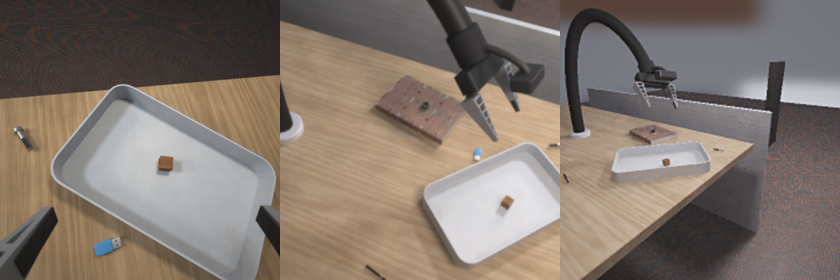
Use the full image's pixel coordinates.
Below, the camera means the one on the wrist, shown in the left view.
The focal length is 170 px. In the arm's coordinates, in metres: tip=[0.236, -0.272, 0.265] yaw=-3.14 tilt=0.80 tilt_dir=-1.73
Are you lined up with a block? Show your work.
Block: pixel (165, 163)
Where the gripper would land if lowered vertically: (135, 209)
Offset right in the picture ≈ 0.044 m
Offset up in the picture ≈ 0.065 m
Picture right, in the arm's axes = (cos(yaw), sin(yaw)) = (cos(-3.14), sin(-3.14)) = (-1.000, -0.002)
Picture up, in the arm's axes = (-sin(yaw), cos(yaw)) = (0.002, -1.000)
Move = offset right × picture right + offset up × picture up = 0.044 × (-1.000, -0.002) + 0.065 × (0.002, -1.000) = (-0.044, -0.065) m
New position = tip + move = (0.236, -0.272) + (-0.044, -0.065) = (0.192, -0.337) m
Length of the move = √((-0.044)² + (-0.065)²) = 0.078 m
Lined up (within 0.02 m)? 0.078 ≥ 0.02, so no
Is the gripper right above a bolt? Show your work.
Bolt: pixel (23, 137)
Where the gripper would land if lowered vertically: (135, 209)
Offset right in the picture ≈ -0.173 m
Offset up in the picture ≈ 0.102 m
Picture right, in the arm's axes = (cos(yaw), sin(yaw)) = (cos(-3.14), sin(-3.14)) = (-1.000, -0.002)
Picture up, in the arm's axes = (-sin(yaw), cos(yaw)) = (0.002, -1.000)
Move = offset right × picture right + offset up × picture up = -0.173 × (-1.000, -0.002) + 0.102 × (0.002, -1.000) = (0.173, -0.102) m
New position = tip + move = (0.236, -0.272) + (0.173, -0.102) = (0.409, -0.374) m
Length of the move = √(0.173² + (-0.102)²) = 0.201 m
Lined up (within 0.02 m)? 0.201 ≥ 0.02, so no
